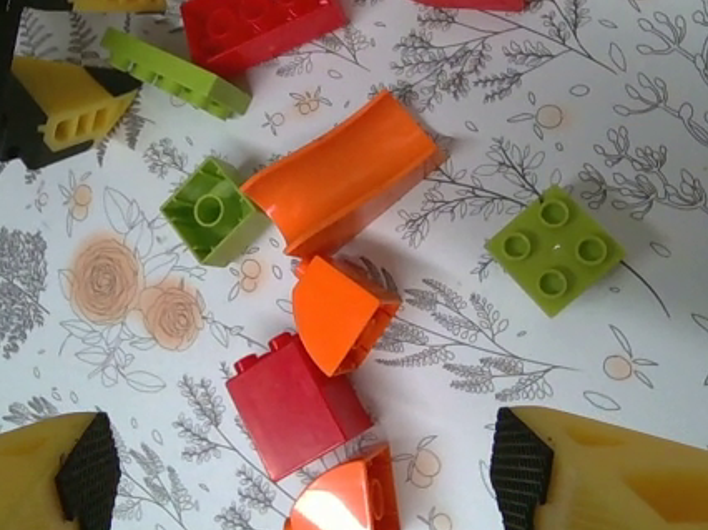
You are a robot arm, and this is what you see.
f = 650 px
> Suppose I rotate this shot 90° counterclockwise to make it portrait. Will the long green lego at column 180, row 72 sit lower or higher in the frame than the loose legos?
Lower
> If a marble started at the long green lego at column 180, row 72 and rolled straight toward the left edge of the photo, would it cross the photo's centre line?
No
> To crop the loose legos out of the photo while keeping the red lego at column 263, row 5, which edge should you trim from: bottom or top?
Bottom
